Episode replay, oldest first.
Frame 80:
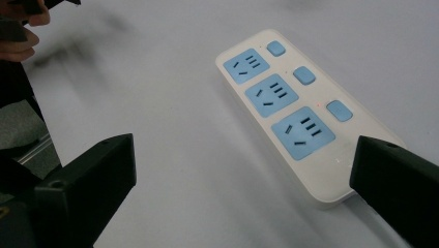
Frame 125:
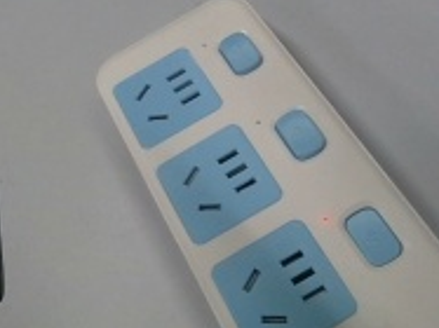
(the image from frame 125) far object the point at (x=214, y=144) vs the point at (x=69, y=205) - The point at (x=69, y=205).
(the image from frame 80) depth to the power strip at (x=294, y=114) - 7 inches.
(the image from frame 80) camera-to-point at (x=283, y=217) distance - 7 inches.
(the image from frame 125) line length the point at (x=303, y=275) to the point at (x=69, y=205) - 4 inches.
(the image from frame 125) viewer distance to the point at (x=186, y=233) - 7 inches.
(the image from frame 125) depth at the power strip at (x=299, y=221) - 6 inches.
